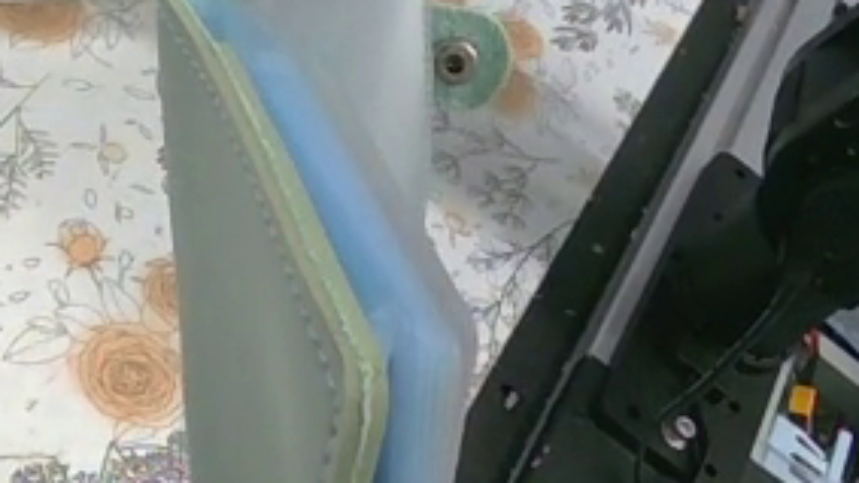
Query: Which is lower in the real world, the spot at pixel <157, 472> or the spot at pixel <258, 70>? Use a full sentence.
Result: Of the spot at pixel <157, 472> and the spot at pixel <258, 70>, the spot at pixel <157, 472> is lower.
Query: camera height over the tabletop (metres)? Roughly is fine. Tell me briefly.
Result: The camera is 0.37 m above the tabletop.
